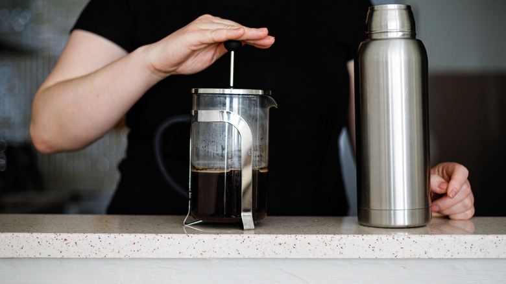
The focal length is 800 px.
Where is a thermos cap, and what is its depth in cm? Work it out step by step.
Pixel: (390, 21)
Edges: (366, 19), (414, 22)
Span in the image = √((414 − 366)² + (22 − 19)²) = 48 px
True span ≈ 6.3 cm
Depth = focal length × true span / span in the image = 800 × 6.3 / 48 = 105.0 cm
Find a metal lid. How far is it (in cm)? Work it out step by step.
Pixel: (230, 91)
Edges: (191, 91), (270, 92)
Span in the image = √((270 − 191)² + (92 − 91)²) = 79 px
True span ≈ 10.4 cm
Depth = focal length × true span / span in the image = 800 × 10.4 / 79 = 105.3 cm
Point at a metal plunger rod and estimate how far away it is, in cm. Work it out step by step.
Pixel: (232, 50)
Edges: (231, 87), (233, 40)
Span in the image = √((233 − 231)² + (87 − 40)²) = 47 px
True span ≈ 6.4 cm
Depth = focal length × true span / span in the image = 800 × 6.4 / 47 = 108.9 cm
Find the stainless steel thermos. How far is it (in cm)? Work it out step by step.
Pixel: (392, 121)
Edges: (390, 4), (394, 226)
Span in the image = √((394 − 390)² + (226 − 4)²) = 222 px
True span ≈ 29.5 cm
Depth = focal length × true span / span in the image = 800 × 29.5 / 222 = 106.3 cm
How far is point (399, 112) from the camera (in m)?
1.052
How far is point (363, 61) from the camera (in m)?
1.069
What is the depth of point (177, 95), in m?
1.465
